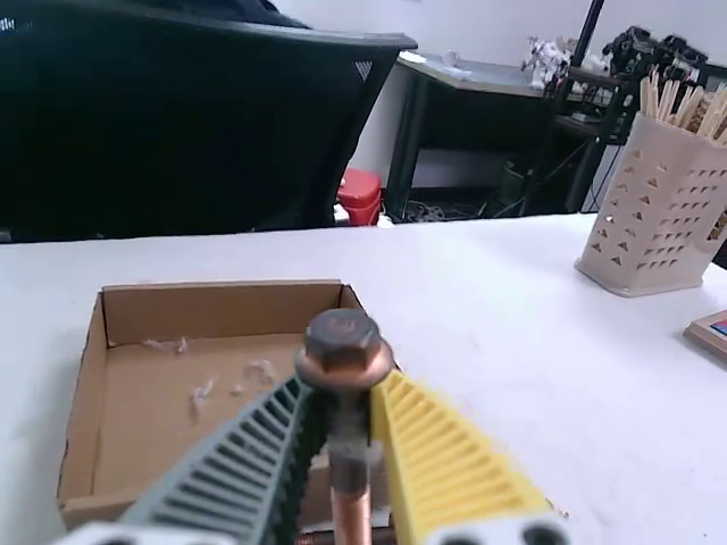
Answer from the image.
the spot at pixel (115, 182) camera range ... 21.8 in
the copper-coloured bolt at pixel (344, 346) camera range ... 4.1 in
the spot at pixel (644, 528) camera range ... 10.9 in
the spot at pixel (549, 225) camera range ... 25.5 in
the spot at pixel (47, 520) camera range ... 8.9 in
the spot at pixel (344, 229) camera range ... 21.2 in
